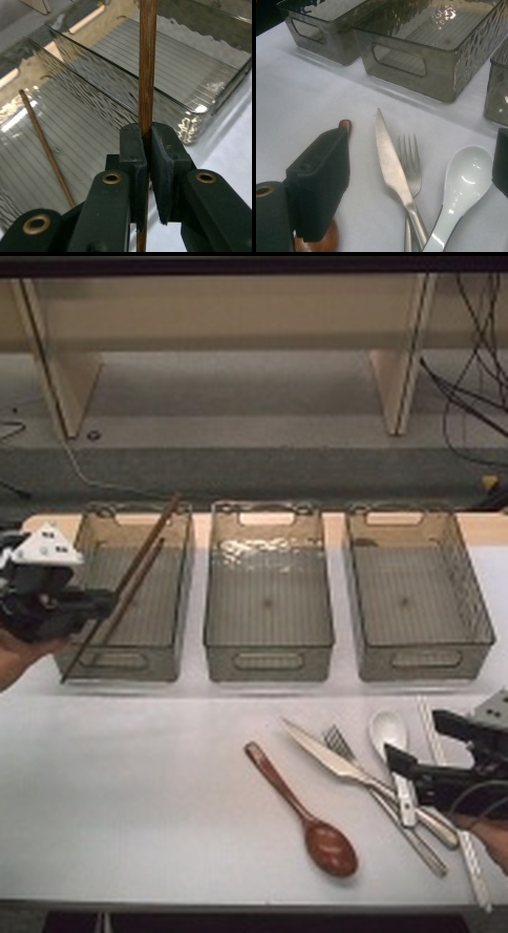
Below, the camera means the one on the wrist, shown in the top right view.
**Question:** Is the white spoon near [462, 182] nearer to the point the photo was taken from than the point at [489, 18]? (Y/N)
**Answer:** Y.

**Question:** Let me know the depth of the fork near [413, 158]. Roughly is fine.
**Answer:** 24 cm.

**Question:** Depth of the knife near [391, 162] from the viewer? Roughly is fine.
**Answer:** 23 cm.

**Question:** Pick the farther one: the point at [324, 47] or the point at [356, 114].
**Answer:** The point at [324, 47].

